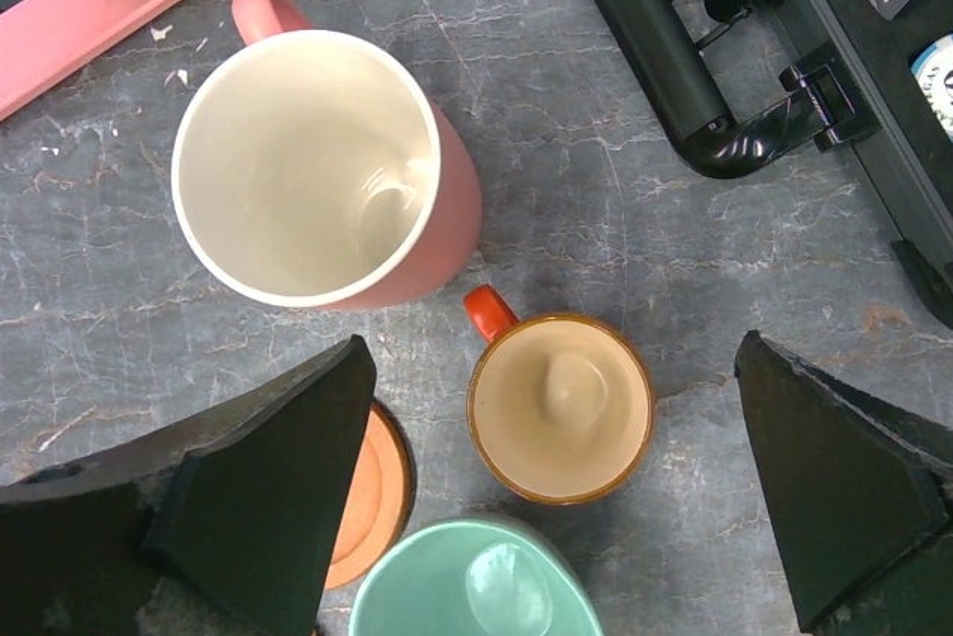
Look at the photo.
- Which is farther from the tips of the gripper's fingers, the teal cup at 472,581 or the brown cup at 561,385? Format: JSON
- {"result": "teal cup"}
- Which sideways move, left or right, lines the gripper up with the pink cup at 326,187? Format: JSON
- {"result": "left"}
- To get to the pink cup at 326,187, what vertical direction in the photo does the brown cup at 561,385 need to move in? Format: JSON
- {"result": "up"}
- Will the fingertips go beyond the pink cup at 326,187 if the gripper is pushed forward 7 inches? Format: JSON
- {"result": true}
